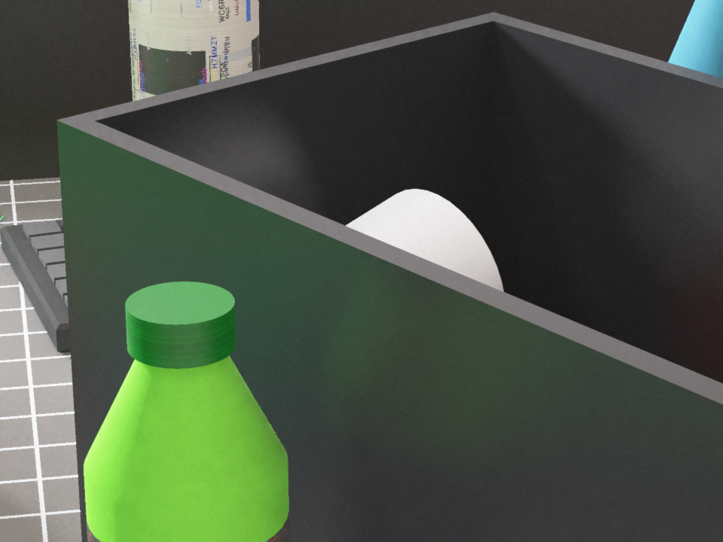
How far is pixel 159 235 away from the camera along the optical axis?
0.674m

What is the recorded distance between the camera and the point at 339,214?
78.9 cm

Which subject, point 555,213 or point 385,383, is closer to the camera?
point 385,383

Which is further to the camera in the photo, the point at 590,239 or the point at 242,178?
the point at 590,239

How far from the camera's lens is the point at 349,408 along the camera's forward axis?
620mm

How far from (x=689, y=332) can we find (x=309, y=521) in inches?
7.55

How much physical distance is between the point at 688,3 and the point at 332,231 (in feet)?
2.427

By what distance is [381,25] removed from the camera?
1274mm

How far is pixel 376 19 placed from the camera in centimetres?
127.2

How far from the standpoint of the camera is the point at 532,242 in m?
0.828

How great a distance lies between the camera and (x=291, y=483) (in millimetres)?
653

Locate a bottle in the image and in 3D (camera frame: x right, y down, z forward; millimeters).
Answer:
(185, 432), at (-48, 44, 580)

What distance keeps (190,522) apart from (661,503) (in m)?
0.131

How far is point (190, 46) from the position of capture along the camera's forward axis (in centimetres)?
106.9

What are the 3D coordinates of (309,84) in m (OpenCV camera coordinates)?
(-0.019, -0.066, 0.761)

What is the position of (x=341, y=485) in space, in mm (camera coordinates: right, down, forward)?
(-6, 63, 633)

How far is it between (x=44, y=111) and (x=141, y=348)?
698 millimetres

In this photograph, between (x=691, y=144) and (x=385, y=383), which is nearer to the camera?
(x=385, y=383)
